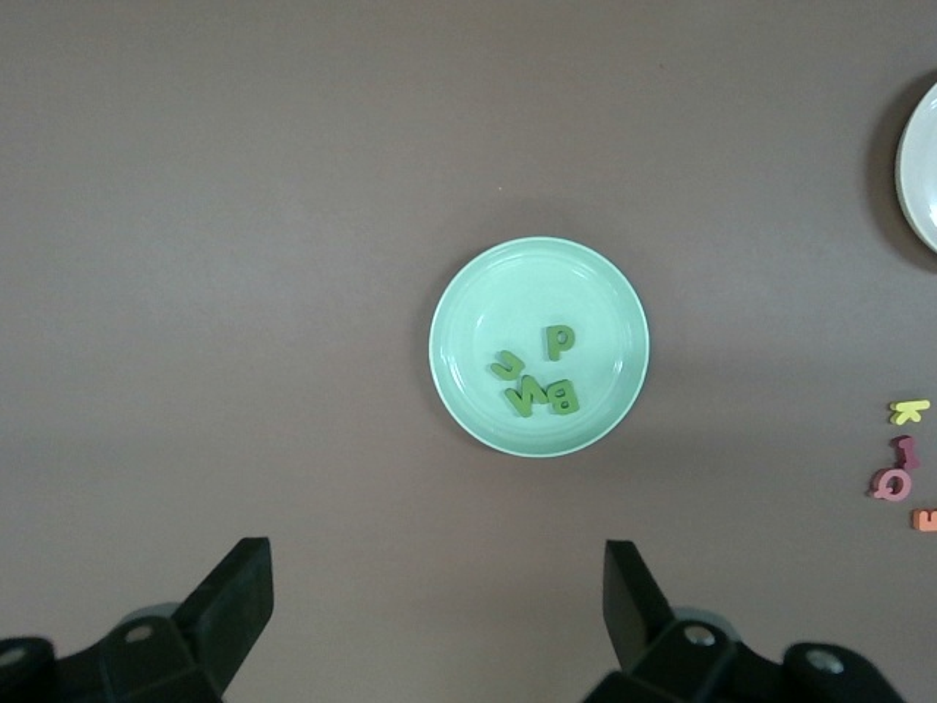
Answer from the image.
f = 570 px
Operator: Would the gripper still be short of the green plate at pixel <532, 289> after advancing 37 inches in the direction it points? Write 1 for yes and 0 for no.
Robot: 0
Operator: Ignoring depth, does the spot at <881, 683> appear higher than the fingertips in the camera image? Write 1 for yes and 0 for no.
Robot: 0.
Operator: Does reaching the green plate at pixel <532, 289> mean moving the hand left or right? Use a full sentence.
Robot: To reach the green plate at pixel <532, 289>, the hand has to go right.
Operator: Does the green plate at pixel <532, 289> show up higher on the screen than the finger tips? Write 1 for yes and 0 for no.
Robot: 1.
